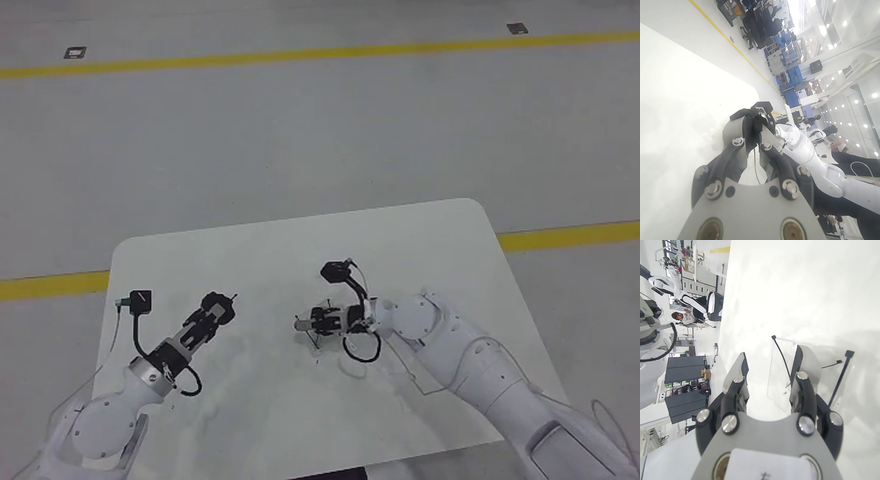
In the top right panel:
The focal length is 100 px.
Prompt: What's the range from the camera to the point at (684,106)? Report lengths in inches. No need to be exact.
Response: 10 inches

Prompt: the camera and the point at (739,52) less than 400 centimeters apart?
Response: yep

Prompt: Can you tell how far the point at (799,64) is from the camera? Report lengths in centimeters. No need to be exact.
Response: 579 centimeters

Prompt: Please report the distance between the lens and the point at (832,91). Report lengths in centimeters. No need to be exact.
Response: 727 centimeters

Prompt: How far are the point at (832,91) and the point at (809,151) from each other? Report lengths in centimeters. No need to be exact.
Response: 858 centimeters

